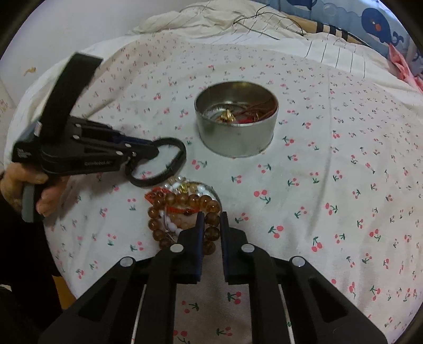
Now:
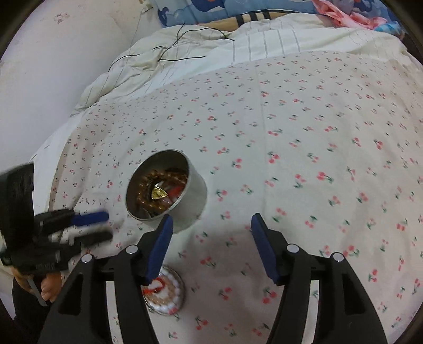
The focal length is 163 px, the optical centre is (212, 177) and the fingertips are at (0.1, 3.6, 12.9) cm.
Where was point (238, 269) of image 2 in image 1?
[295, 210]
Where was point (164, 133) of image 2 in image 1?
[235, 77]
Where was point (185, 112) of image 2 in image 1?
[258, 71]
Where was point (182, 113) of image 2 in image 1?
[254, 70]
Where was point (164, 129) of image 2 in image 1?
[235, 74]
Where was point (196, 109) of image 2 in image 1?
[270, 73]
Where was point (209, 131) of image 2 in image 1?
[281, 93]
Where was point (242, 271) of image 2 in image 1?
[298, 214]
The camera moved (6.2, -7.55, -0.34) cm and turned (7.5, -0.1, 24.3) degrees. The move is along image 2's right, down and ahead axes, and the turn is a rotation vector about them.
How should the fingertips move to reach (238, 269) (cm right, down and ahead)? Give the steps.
Same point in image 1: (295, 210)
Lens distortion: too large to triangulate
Estimated depth ≈ 13.9 cm
Right of the camera ≈ 2.6 cm
Down from the camera ≈ 8.9 cm
From the fingertips = (right, down, depth) - fingertips = (2.6, 8.9, 13.9) - (0.1, 3.6, 12.9) = (2.5, 5.3, 1.0) cm
Would the fingertips close on that exact spot? no
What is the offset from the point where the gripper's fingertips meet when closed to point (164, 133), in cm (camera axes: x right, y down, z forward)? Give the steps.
Same point in image 1: (235, 77)
Lens distortion: large, but it mostly cancels out here
Corrected for the turn = (235, 77) rotated by (-7.5, 0.1, -24.3) degrees = (198, 103)
Disparity in x = 198 - 164 = 34 px
Pixels from centre = 198 - 212 = -14 px
Depth = (focal length · move right - pixels from centre · move ahead) / disparity = (163 · 6.2 - (-14) · (-0.34)) / 34 = (1010.6 - 4.76) / 34 = 1005.84 / 34 = 29.6 cm
Right of the camera ≈ -9.2 cm
Down from the camera ≈ -8.5 cm
From the fingertips = (right, down, depth) - fingertips = (-9.2, -8.5, 29.6) - (0.1, 3.6, 12.9) = (-9.3, -12.1, 16.7) cm
Would the fingertips close on that exact spot? no
